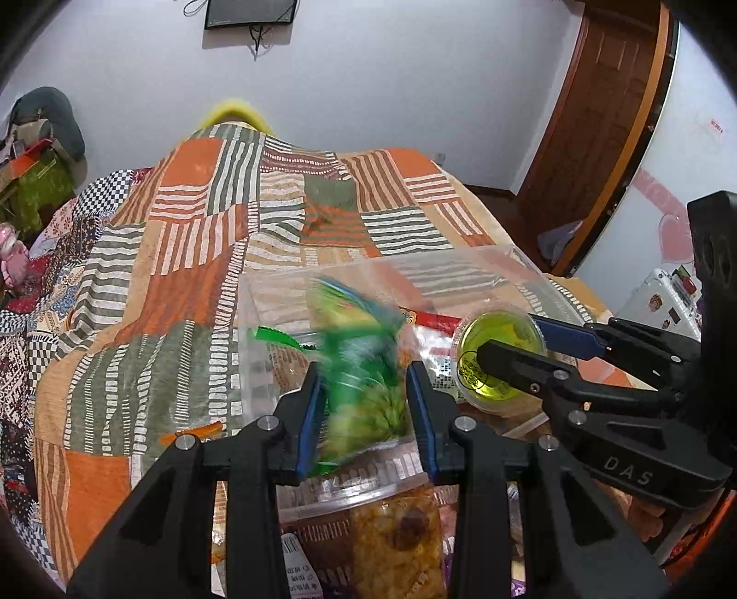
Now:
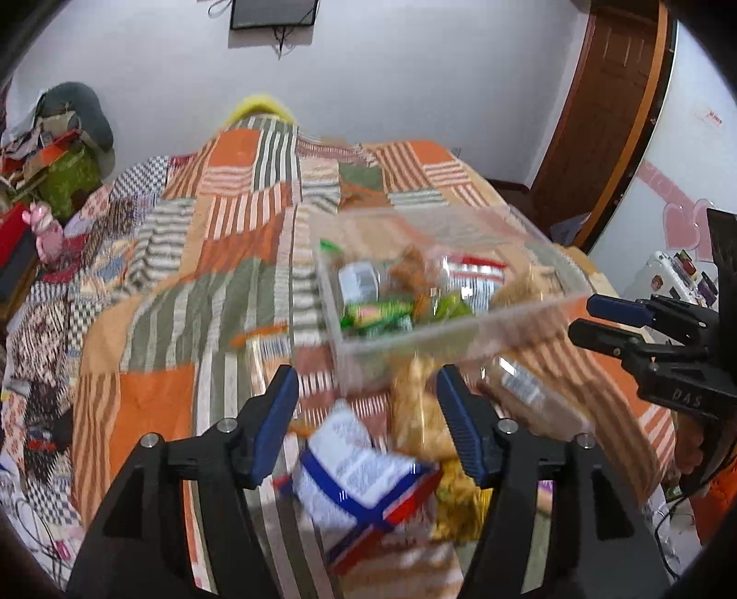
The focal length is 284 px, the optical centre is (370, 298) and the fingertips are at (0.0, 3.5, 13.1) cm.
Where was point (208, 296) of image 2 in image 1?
[137, 368]
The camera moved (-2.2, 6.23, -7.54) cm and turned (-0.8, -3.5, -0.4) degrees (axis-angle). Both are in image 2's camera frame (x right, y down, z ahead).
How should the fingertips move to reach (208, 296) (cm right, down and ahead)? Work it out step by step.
Same point in image 1: (137, 368)
Lens distortion: too large to triangulate
Estimated depth ≈ 27.1 cm
Right of the camera ≈ -17.4 cm
Down from the camera ≈ -0.2 cm
Offset = (right, down, depth) - fingertips = (-17.4, -0.2, 27.1) - (0.0, 3.5, 13.1) = (-17.4, -3.7, 14.0) cm
Between the fingers? no
